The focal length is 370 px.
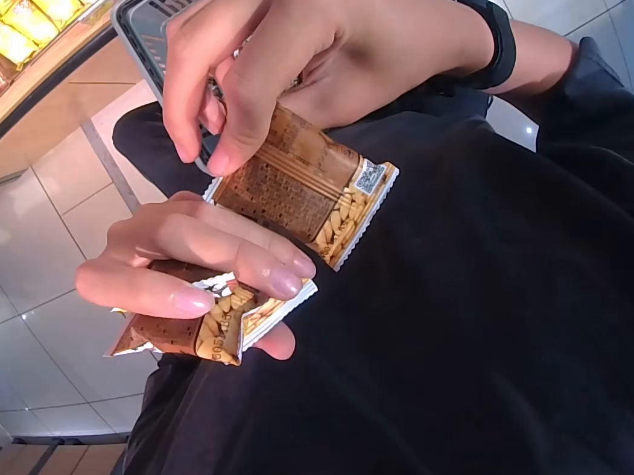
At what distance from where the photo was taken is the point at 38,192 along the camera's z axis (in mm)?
1115

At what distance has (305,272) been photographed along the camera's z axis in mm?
171

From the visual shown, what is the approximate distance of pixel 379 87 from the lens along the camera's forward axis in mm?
151

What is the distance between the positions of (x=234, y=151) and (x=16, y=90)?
0.65 m

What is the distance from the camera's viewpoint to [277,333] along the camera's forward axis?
159 millimetres

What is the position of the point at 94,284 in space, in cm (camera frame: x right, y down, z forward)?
(-8.0, 1.9, 11.8)

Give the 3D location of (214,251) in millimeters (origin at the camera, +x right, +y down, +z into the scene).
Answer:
(-38, 5, 135)

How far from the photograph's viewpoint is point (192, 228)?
0.14 m

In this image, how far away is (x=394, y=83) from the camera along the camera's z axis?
15.4cm

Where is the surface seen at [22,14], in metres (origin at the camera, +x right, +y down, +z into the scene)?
(-0.430, -0.348, 0.357)

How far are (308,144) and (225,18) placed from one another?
5.9 centimetres

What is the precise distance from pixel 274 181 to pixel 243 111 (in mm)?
36

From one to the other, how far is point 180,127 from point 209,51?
0.04 m

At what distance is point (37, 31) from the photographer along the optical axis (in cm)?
38.7

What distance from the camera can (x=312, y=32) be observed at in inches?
4.37

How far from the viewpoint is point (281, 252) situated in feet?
0.53
